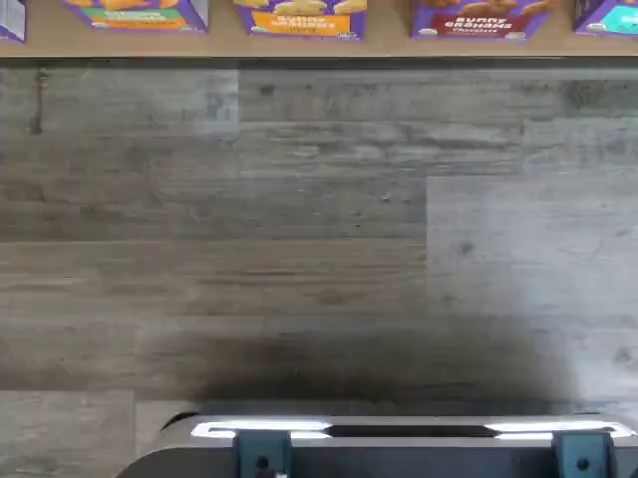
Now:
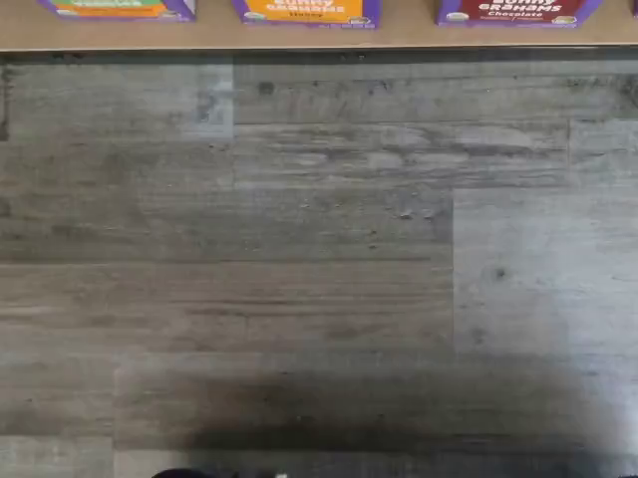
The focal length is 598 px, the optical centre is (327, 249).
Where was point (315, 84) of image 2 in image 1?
[309, 87]
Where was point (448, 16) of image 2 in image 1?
[420, 31]
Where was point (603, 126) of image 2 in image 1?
[551, 124]
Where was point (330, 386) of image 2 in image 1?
[322, 345]
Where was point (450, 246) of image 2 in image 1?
[424, 225]
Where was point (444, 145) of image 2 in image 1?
[418, 139]
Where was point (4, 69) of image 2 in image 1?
[38, 72]
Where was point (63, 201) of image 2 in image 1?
[91, 187]
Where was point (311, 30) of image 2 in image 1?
[307, 42]
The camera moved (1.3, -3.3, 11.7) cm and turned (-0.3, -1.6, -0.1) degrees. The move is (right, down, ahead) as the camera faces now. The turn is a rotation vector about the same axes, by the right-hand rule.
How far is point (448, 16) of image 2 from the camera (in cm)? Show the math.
In image 1: (420, 31)
Lens distortion: small
Without the rotation = (420, 31) rotated by (0.3, 1.6, 0.1) degrees = (438, 27)
Parallax in y = 27 - 16 = 11 px
Pixels from centre = 27 - 249 = -222 px
Depth = (focal length * move down - pixels from centre * move ahead) / parallax = (598 * (-3.3) - (-222) * 11.7) / 11 = (-1973.4 - (-2597.4)) / 11 = 624 / 11 = 56.7 cm
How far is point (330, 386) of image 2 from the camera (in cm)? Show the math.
In image 1: (322, 345)
Lens distortion: small
Without the rotation = (322, 345) rotated by (0.3, 1.6, 0.1) degrees = (339, 342)
Parallax in y = 342 - 386 = -44 px
Pixels from centre = 342 - 249 = 93 px
Depth = (focal length * move down - pixels from centre * move ahead) / parallax = (598 * (-3.3) - 93 * 11.7) / (-44) = (-1973.4 - 1088.1) / (-44) = -3061.5 / (-44) = 69.6 cm
